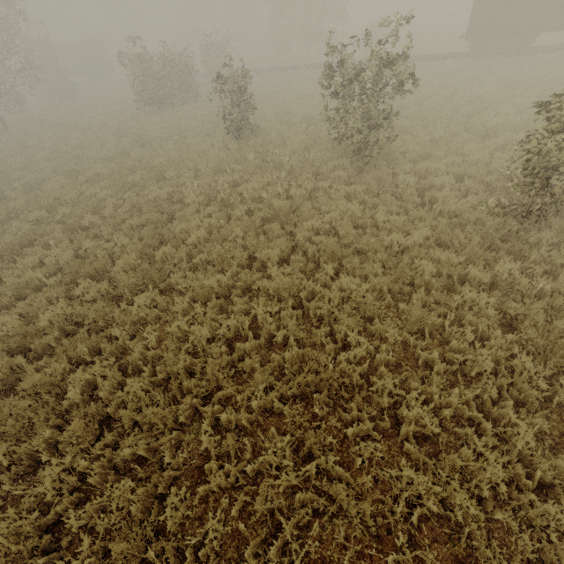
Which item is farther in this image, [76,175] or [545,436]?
[76,175]

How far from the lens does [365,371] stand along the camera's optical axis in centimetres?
488

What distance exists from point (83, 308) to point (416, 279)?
23.6ft

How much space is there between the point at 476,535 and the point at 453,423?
1298 mm

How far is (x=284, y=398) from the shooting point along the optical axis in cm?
477

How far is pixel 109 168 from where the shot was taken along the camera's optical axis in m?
13.8

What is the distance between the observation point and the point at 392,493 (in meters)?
3.55

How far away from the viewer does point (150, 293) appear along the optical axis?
6684mm

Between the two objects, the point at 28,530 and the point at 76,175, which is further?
the point at 76,175

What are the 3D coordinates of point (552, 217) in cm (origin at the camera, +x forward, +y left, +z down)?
(684, -658, -157)

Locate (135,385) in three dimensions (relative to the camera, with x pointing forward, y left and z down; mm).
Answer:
(4801, 2498, 1763)

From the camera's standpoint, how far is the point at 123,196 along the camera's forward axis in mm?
10891

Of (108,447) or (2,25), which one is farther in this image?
(2,25)

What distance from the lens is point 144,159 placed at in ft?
45.8

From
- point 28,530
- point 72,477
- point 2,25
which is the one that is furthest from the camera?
point 2,25

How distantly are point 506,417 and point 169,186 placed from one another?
11.4m

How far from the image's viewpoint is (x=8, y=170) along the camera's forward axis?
15.3 m

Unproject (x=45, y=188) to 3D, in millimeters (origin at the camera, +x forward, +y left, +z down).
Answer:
(12453, 10449, -4145)

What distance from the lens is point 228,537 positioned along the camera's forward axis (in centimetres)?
358

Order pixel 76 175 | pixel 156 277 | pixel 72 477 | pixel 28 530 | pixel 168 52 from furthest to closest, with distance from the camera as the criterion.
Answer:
pixel 168 52 > pixel 76 175 > pixel 156 277 > pixel 72 477 > pixel 28 530

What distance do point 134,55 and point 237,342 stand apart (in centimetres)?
2401

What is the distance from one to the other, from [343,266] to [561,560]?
5.40 m
